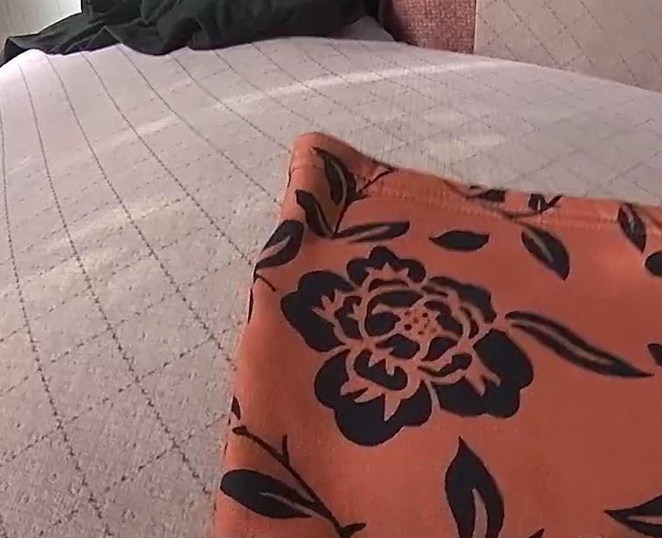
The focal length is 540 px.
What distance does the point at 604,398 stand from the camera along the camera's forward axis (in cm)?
14.5

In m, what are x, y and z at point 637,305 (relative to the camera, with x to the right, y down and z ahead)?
(0.114, 0.009, 0.180)

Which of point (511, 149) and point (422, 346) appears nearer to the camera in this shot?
point (422, 346)

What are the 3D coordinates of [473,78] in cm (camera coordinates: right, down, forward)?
(11.8, -17.4, 44.9)

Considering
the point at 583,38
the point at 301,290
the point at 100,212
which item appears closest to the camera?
the point at 301,290

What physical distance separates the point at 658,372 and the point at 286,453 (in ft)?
0.403

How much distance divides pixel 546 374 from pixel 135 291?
6.82 inches

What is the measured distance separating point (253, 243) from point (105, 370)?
92 millimetres

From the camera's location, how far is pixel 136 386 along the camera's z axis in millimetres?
187

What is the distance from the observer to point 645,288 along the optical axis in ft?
0.619

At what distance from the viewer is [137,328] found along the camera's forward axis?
211 millimetres

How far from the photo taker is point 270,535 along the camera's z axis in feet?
0.380

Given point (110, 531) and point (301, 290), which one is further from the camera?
point (301, 290)

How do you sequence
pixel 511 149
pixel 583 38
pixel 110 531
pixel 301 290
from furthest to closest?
1. pixel 583 38
2. pixel 511 149
3. pixel 301 290
4. pixel 110 531

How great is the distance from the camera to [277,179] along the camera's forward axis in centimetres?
30.0

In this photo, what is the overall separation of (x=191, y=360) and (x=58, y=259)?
0.381 ft

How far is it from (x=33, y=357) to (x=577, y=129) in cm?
37.3

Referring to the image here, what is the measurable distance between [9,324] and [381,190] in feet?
0.583

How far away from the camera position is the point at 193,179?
30.6cm

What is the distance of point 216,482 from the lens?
0.155 meters

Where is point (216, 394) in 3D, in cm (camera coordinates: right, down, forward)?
(-4.1, 4.2, 18.3)

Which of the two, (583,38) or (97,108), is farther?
(583,38)

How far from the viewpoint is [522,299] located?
0.177 metres
